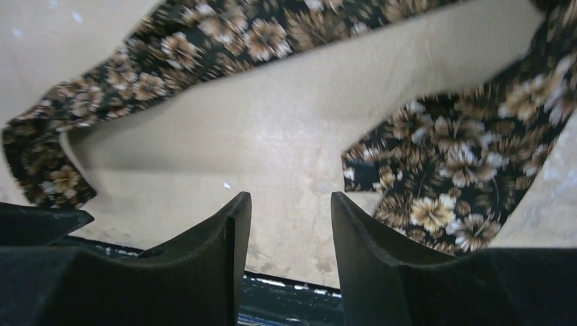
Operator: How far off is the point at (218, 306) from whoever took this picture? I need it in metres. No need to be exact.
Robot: 0.08 m.
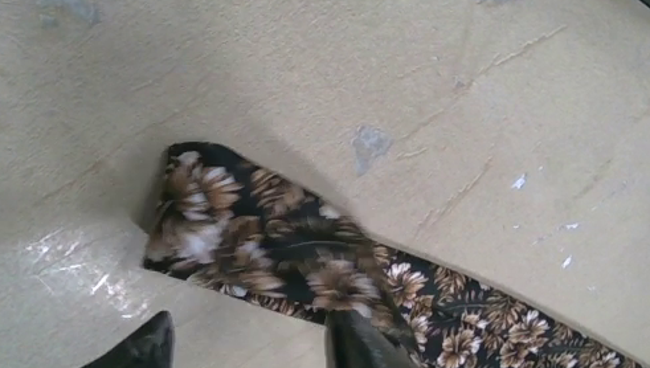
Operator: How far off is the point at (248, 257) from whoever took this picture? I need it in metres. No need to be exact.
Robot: 0.17 m.
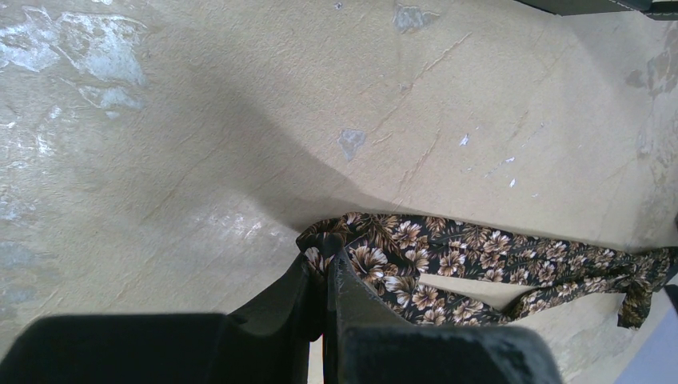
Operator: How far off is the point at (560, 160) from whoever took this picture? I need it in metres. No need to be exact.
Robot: 0.28 m.
